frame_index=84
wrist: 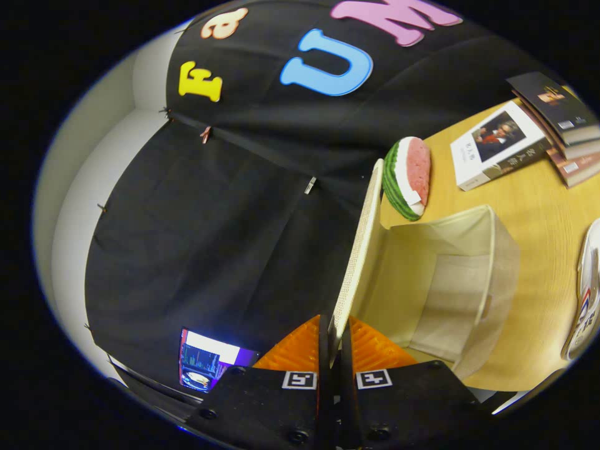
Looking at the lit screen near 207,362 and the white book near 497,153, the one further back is the lit screen.
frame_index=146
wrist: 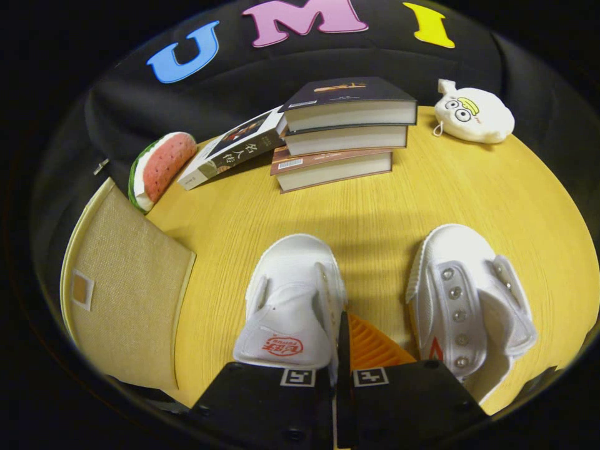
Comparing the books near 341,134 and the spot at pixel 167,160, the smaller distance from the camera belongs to the books near 341,134.
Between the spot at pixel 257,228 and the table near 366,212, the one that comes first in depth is the table near 366,212.
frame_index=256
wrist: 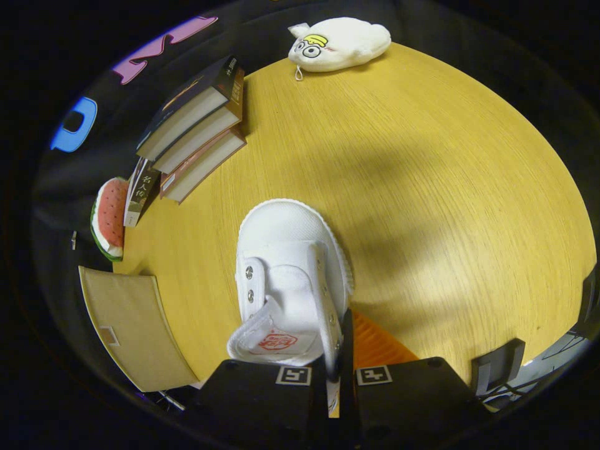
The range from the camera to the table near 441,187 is 143 mm.
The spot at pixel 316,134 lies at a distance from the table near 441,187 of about 149 mm.
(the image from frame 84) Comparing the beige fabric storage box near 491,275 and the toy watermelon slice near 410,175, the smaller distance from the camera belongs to the beige fabric storage box.
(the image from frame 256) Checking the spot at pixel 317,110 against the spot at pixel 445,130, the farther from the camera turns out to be the spot at pixel 317,110.
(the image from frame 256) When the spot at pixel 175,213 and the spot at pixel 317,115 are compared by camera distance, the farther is the spot at pixel 175,213.
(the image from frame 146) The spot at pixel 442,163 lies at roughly 236 mm from the camera.
